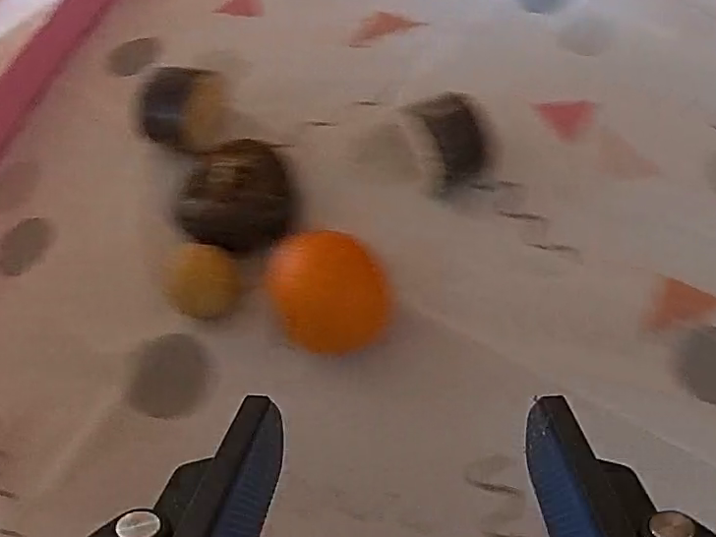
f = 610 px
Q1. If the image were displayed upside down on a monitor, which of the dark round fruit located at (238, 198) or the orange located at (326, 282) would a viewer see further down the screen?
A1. the dark round fruit

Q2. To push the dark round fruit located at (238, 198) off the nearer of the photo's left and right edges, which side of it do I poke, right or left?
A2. right

